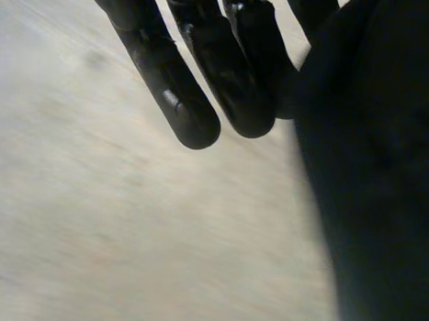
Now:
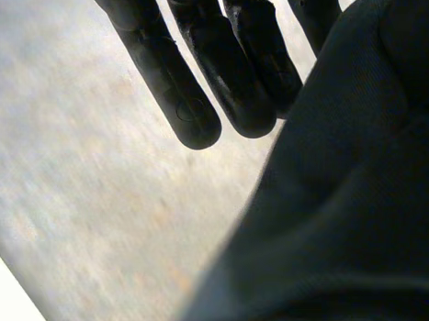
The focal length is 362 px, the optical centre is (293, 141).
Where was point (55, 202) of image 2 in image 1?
out of view
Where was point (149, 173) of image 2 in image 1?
[86, 205]
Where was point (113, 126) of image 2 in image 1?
[42, 154]
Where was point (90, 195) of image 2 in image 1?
[13, 242]
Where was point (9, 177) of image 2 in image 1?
out of view
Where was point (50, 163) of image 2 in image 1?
out of view
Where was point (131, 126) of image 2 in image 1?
[64, 151]
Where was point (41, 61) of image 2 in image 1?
out of view
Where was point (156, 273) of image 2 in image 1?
out of view
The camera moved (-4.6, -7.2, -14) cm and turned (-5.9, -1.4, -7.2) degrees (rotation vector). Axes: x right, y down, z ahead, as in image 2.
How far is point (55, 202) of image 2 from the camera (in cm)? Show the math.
Match in image 1: out of view, so can't triangulate
Estimated depth ~ 80.8 cm
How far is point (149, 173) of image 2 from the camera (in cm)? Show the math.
Match in image 1: (86, 205)
Lens distortion: small
Corrected for the turn = (86, 205) rotated by (5.9, 1.4, 7.2) degrees = (95, 141)
Shift in x = 95 - 149 = -54 px
Pixels from centre = 95 - 293 = -198 px
Depth = (focal length * move right - pixels from centre * move ahead) / shift = (362 * (-4.6) - (-198) * (-14)) / (-54) = (-1665.2 - 2772) / (-54) = -4437.2 / (-54) = 82.2 cm
